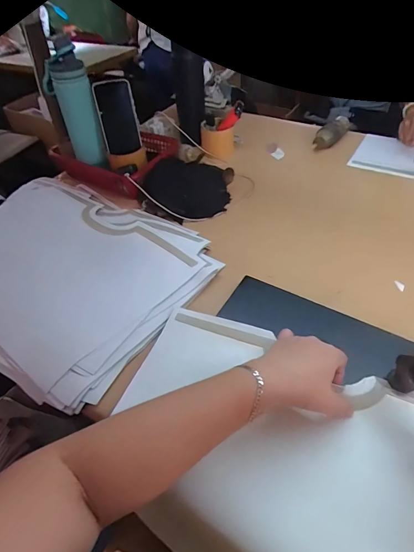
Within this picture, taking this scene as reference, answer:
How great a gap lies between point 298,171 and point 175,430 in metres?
0.672

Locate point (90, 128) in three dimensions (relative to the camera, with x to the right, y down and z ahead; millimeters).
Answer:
(-247, -313, 706)

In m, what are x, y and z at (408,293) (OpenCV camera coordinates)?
(0.325, 0.029, 0.536)

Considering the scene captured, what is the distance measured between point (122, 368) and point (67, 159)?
0.565 metres

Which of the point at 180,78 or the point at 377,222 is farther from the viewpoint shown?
the point at 180,78

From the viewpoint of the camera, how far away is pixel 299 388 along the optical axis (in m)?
0.341

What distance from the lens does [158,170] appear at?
0.705 m

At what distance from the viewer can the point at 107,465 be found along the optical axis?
26.7 cm

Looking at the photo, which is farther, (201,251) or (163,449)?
(201,251)

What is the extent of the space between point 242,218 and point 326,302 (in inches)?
9.36

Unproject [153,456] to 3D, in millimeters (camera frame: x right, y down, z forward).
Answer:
(-46, 153, 281)

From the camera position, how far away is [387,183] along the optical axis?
73.4 centimetres

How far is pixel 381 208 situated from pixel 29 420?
770 mm

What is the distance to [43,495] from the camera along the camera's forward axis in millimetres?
237

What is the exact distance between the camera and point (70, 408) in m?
0.420

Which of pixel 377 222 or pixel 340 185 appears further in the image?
pixel 340 185

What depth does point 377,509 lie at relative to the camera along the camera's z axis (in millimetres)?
324

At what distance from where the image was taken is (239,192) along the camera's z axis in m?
0.722

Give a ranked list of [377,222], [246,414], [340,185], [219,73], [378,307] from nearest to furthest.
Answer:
1. [246,414]
2. [378,307]
3. [377,222]
4. [340,185]
5. [219,73]

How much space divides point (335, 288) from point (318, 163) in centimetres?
38.5

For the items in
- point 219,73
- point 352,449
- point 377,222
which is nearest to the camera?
point 352,449

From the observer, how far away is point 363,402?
0.391 meters

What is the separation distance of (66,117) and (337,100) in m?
1.140
